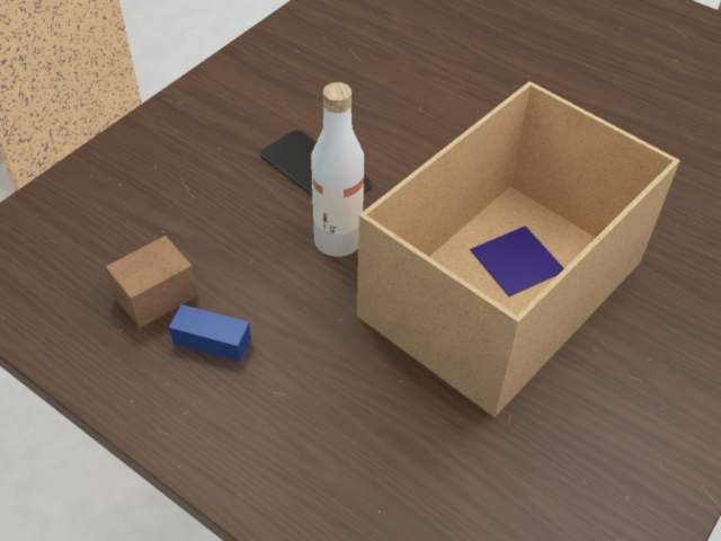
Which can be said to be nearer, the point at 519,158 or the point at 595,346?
the point at 595,346

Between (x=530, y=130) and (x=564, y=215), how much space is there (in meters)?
0.124

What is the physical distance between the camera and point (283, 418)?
952 mm

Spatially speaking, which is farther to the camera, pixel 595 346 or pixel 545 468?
pixel 595 346

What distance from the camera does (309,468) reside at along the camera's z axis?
91.5 cm

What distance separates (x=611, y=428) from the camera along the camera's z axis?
37.41 inches

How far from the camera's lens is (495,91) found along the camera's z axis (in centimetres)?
131.3

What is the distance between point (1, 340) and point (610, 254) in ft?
2.242

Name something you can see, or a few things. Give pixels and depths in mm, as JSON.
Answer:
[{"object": "block", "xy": [210, 333], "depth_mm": 984}, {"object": "box", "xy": [152, 281], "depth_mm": 998}, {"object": "tile", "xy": [517, 260], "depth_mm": 1094}, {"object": "bottle", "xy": [337, 176], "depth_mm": 997}]

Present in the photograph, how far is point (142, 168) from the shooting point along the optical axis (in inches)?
47.10

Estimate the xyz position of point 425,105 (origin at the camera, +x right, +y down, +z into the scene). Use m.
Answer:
(0.094, -0.239, 1.290)

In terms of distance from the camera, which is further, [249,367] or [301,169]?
[301,169]

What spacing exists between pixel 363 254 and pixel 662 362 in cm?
36.3

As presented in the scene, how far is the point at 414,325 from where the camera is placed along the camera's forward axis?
3.159 ft

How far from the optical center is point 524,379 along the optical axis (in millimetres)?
967

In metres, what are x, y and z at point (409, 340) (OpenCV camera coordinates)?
(0.054, 0.078, 0.990)

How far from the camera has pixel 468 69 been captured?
4.418 ft

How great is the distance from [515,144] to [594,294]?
0.743 ft
